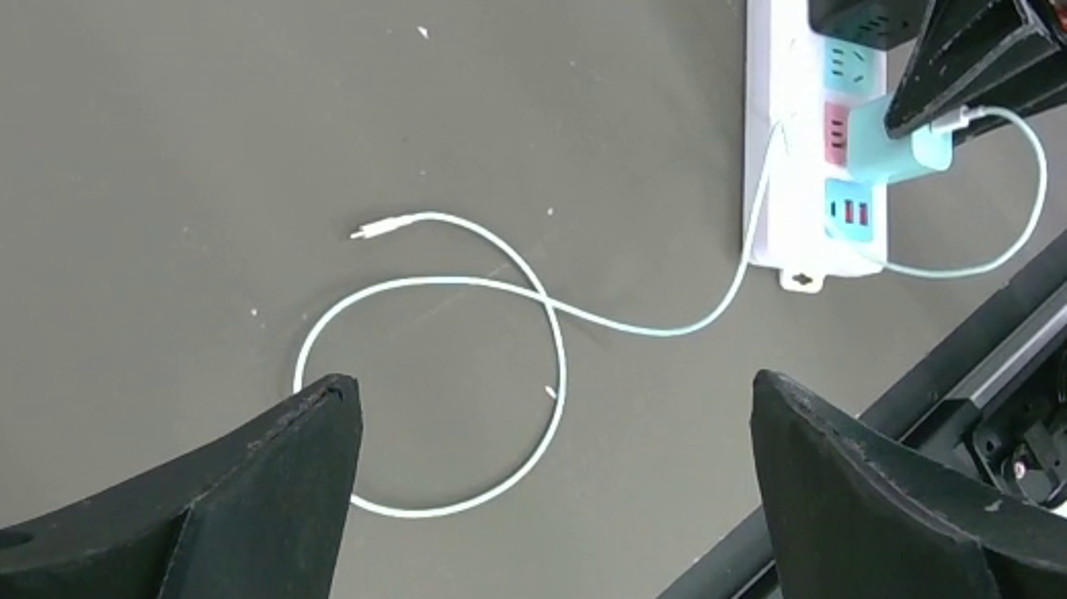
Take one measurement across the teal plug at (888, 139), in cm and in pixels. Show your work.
Physical size ≈ 5.5 cm
Opposite edges: (848, 139), (951, 139)
Apparent size = 951 − 848 = 103 px
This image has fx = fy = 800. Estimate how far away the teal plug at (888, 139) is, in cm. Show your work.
Depth = focal length × physical size / apparent size = 800 × 5.5 / 103 = 42.7 cm
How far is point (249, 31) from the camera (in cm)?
35.8
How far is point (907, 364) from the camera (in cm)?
47.7
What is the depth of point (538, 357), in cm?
39.3
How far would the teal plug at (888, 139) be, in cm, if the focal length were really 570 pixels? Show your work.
Depth = focal length × physical size / apparent size = 570 × 5.5 / 103 = 30.4 cm
